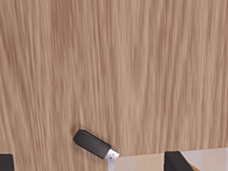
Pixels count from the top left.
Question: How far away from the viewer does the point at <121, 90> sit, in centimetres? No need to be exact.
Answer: Looks like 24 cm.

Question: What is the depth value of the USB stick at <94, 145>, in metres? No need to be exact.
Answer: Estimated at 0.23 m.

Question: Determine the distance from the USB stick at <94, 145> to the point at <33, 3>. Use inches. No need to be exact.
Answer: Best guess: 6 in.

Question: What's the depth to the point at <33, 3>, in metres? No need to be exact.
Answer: The depth is 0.22 m.

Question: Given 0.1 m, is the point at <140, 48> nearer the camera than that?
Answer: no

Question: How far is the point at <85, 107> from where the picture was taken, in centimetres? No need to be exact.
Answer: The camera is 23 cm from the point at <85, 107>.

